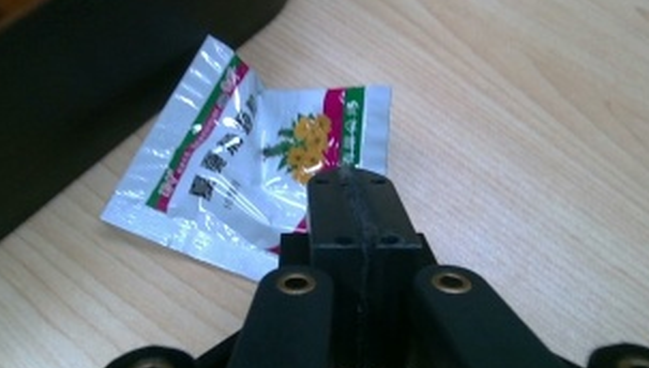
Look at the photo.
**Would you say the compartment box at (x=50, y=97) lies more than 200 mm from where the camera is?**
no

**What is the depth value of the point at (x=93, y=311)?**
13.6 cm.

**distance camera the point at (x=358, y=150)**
Close to 14.3 cm.

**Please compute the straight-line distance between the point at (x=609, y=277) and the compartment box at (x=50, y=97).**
Just about 17.5 cm.

